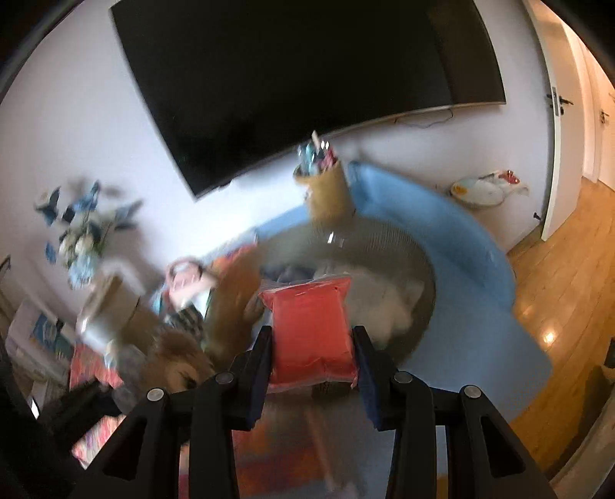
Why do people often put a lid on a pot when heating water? A lid keeps heat from escaping, so the water boils sooner.
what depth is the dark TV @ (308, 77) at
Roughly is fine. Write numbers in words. thirty-three centimetres
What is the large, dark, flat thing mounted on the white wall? It is a television screen.
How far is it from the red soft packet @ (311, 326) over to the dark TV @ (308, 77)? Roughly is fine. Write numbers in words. forty-five centimetres
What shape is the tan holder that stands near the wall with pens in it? It is roughly cylindrical, like a cup.
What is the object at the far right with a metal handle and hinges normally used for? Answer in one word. Entry
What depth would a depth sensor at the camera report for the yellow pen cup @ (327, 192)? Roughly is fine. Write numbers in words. forty-two centimetres
